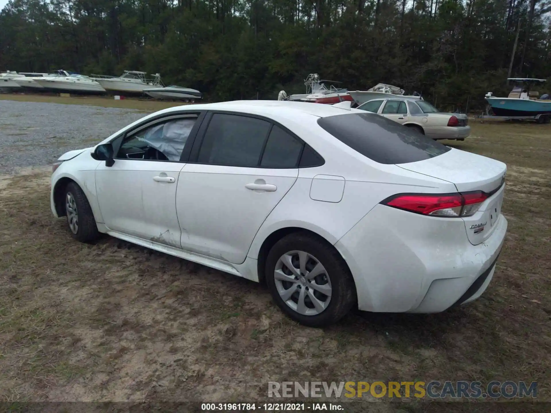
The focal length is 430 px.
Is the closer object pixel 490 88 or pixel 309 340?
pixel 309 340

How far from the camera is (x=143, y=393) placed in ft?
8.04

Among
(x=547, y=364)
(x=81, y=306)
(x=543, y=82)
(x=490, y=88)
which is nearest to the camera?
(x=547, y=364)

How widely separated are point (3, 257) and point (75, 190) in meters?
0.92

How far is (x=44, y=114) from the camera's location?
67.2 feet

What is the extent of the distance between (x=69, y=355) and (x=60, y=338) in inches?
9.5

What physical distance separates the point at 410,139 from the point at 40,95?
166 ft

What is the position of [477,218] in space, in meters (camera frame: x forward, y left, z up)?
(2.69, -1.26, -0.07)

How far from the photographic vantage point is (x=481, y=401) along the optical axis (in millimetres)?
2434

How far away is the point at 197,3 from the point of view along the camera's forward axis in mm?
61344

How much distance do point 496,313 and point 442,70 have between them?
37589 mm

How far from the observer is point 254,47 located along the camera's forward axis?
49.5 m

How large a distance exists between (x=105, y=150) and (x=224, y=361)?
244cm

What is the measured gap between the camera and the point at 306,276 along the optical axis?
9.77 ft

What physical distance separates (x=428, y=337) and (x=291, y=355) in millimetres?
991

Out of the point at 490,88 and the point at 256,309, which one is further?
the point at 490,88

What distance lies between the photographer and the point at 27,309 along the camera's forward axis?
3270 mm

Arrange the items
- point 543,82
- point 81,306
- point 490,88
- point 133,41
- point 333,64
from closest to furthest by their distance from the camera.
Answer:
point 81,306
point 543,82
point 490,88
point 333,64
point 133,41

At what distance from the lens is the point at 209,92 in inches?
2063

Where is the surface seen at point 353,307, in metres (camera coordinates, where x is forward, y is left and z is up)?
(3.32, -0.60, -0.78)

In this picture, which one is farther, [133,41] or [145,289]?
[133,41]

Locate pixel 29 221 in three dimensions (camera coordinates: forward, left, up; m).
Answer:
(5.29, 3.00, -0.18)

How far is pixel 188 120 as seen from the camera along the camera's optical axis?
3.81 m
